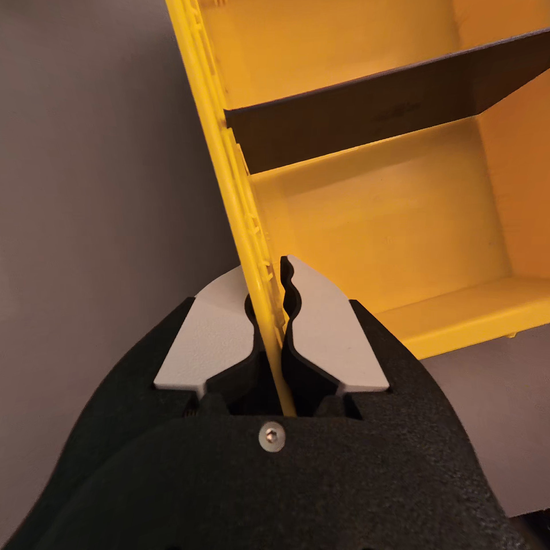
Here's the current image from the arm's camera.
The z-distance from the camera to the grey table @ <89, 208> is 18.0 cm.
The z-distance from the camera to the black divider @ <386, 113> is 14.0 cm.
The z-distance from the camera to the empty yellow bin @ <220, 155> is 8.9 cm.
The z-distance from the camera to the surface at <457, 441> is 5.3 cm.
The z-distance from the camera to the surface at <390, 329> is 15.9 cm.
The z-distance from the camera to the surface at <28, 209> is 17.8 cm.
